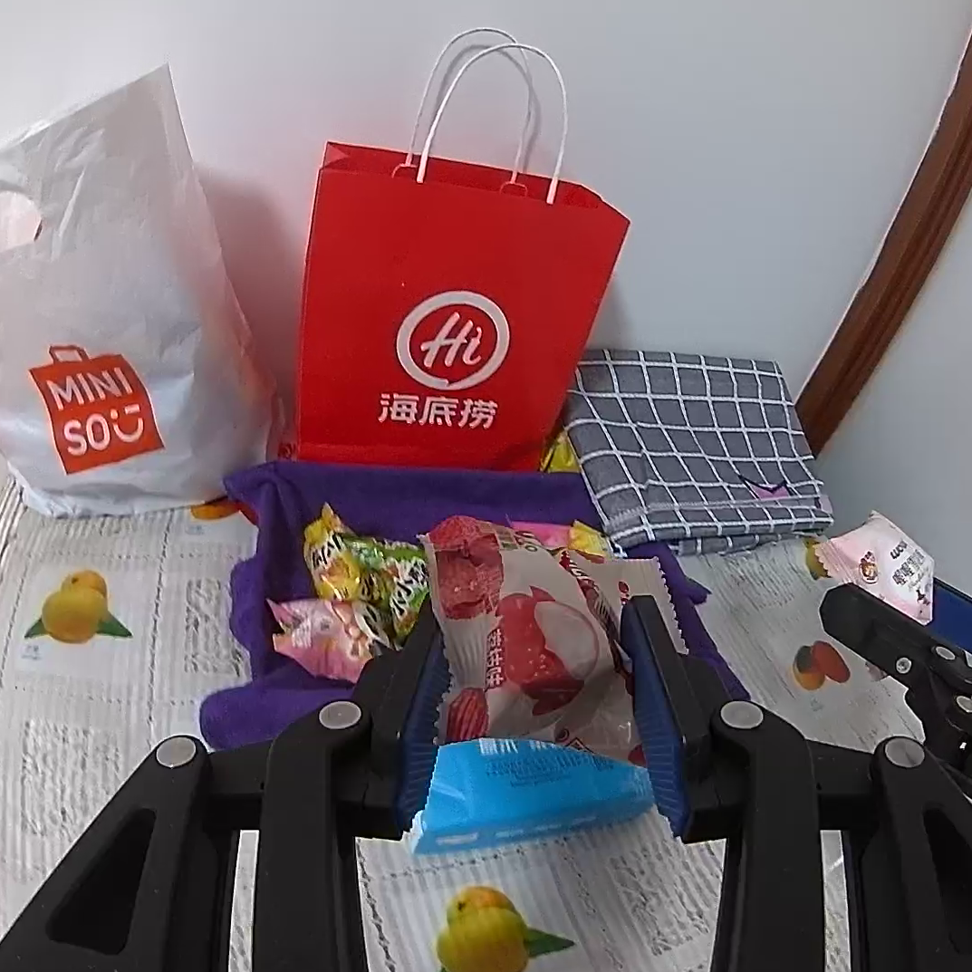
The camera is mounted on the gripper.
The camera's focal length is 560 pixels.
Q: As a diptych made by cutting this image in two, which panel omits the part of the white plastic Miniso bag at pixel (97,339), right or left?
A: Right.
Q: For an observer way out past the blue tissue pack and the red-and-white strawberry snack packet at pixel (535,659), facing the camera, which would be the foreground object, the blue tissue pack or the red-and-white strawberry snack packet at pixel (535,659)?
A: The blue tissue pack.
